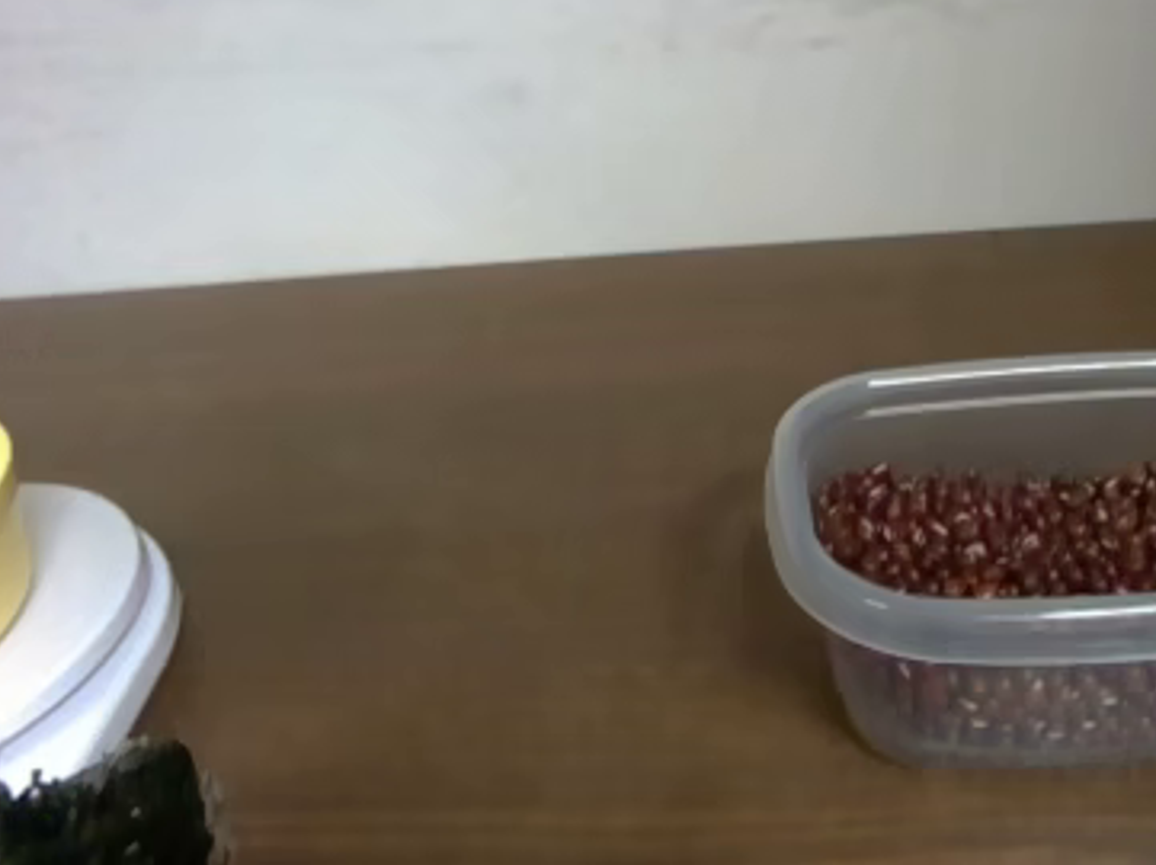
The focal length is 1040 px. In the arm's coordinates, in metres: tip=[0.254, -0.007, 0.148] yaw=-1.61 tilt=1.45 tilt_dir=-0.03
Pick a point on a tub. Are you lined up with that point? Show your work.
Tub: pixel (1093, 568)
Going straight down, the gripper lands: below the picture
Error right in the picture ≈ 0.100 m
Error up in the picture ≈ 0.167 m
Picture right, in the arm's axes = (cos(yaw), sin(yaw)) = (cos(-1.61), sin(-1.61)) = (-0.039, -0.999)
Picture up, in the arm's axes = (-sin(yaw), cos(yaw)) = (0.999, -0.039)
Move = error right × picture right + error up × picture up = 0.100 × (-0.039, -0.999) + 0.167 × (0.999, -0.039) = (0.163, -0.106) m
New position = tip + move = (0.254, -0.007) + (0.163, -0.106) = (0.417, -0.113) m
Distance to move = √(0.163² + (-0.106)²) = 0.194 m
Lined up (within 0.02 m)? 0.194 ≥ 0.02, so no
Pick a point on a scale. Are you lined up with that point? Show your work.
Scale: pixel (49, 661)
Going straight down, the gripper lands: below the picture
Error right in the picture ≈ -0.201 m
Error up in the picture ≈ 0.154 m
Picture right, in the arm's axes = (cos(yaw), sin(yaw)) = (cos(-1.61), sin(-1.61)) = (-0.039, -0.999)
Picture up, in the arm's axes = (-sin(yaw), cos(yaw)) = (0.999, -0.039)
Move = error right × picture right + error up × picture up = -0.201 × (-0.039, -0.999) + 0.154 × (0.999, -0.039) = (0.162, 0.195) m
New position = tip + move = (0.254, -0.007) + (0.162, 0.195) = (0.416, 0.188) m
Distance to move = √(0.162² + 0.195²) = 0.254 m
Lined up (within 0.02 m)? 0.254 ≥ 0.02, so no
